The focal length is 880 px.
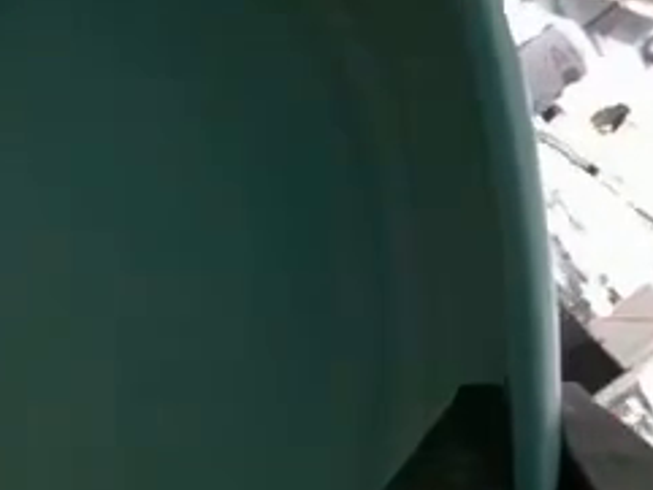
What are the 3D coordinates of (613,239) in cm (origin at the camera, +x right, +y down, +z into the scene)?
(158.1, -2.9, 468.3)

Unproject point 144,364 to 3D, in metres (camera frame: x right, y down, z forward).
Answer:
(-0.030, 0.020, 0.152)

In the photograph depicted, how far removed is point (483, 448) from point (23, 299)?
0.342ft

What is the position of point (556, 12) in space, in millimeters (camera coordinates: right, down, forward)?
(1283, -1286, 4802)

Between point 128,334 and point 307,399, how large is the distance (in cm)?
3.5

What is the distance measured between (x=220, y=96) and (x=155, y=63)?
1.3cm

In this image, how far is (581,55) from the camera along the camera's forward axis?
4.800 meters

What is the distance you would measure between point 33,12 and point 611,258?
4789mm

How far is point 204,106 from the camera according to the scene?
0.469 ft

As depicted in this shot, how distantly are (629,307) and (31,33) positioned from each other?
4.737m

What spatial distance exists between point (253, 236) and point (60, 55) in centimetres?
4.5

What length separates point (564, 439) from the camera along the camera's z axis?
83 mm

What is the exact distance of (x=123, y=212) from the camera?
0.498ft

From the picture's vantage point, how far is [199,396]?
0.487ft

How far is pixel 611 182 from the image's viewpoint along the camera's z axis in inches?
187.91

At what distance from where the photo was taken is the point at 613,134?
478.5 cm

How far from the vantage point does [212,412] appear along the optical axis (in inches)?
5.81

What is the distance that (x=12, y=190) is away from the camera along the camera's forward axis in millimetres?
159
